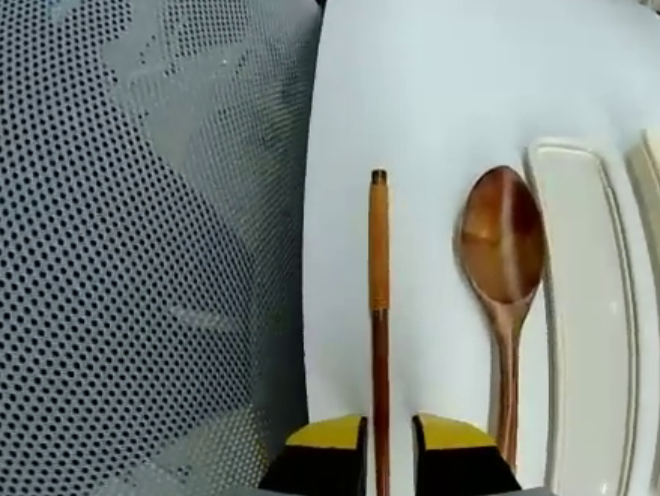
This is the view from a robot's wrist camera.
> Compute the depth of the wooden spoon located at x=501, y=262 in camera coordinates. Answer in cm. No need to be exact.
Roughly 11cm.
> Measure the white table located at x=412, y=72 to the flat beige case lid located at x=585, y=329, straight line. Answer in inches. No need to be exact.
Roughly 7in.
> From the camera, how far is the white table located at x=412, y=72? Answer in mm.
Roughly 170mm.
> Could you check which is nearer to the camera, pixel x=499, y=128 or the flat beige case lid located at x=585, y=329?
The flat beige case lid located at x=585, y=329.
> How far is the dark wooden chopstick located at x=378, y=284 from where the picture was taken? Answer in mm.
Roughly 133mm.
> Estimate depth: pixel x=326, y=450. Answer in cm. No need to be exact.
Roughly 8cm.
